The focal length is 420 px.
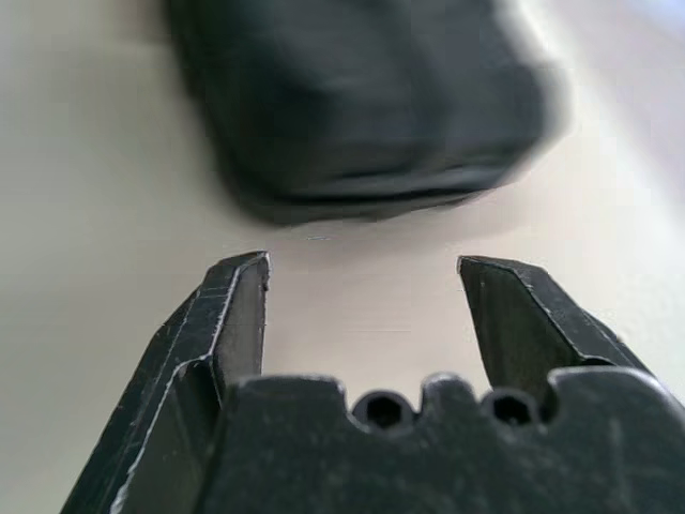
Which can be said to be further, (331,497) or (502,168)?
(502,168)

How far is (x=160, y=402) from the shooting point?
57mm

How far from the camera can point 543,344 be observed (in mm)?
70

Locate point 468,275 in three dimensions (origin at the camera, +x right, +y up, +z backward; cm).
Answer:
(3.1, -0.6, -10.2)

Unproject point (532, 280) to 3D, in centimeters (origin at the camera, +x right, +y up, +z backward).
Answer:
(3.5, -0.5, -7.7)

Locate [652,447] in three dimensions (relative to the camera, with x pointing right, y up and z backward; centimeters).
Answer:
(3.6, -2.3, -4.9)

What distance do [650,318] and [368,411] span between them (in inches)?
8.61

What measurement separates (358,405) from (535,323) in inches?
1.36

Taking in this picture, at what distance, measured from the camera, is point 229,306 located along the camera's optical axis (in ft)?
0.233

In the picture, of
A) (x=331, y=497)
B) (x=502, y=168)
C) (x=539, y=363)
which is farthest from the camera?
(x=502, y=168)

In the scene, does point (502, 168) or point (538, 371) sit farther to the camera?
point (502, 168)

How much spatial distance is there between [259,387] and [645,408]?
4.9 cm

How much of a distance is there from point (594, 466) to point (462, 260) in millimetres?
62

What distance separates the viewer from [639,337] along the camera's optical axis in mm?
206

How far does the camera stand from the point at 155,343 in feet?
0.210

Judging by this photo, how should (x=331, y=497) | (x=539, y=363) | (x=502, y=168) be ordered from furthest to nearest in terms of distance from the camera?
(x=502, y=168), (x=539, y=363), (x=331, y=497)

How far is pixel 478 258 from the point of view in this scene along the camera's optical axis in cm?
9.9

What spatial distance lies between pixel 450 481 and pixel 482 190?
152 millimetres

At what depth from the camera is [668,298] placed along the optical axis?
225mm

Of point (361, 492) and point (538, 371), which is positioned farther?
point (538, 371)

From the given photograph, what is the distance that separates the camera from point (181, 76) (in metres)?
0.170

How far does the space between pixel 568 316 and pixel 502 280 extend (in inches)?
0.68

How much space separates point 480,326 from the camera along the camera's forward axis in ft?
0.320
